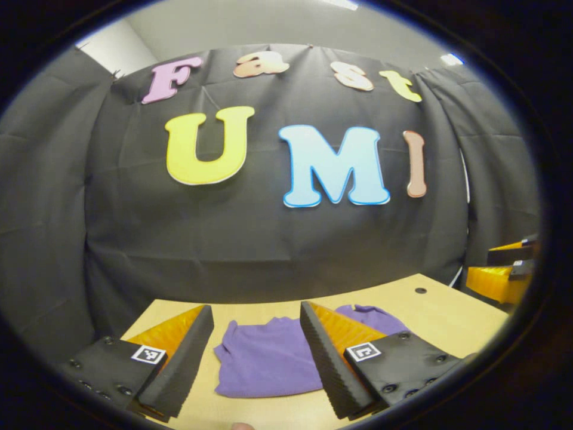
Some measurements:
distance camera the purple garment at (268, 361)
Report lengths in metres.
0.303 metres
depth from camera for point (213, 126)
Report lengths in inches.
23.4 inches
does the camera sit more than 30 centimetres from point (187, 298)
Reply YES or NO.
YES
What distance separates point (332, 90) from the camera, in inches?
24.5 inches
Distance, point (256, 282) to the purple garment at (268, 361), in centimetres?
35.9 centimetres
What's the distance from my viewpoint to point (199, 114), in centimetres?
56.9 centimetres
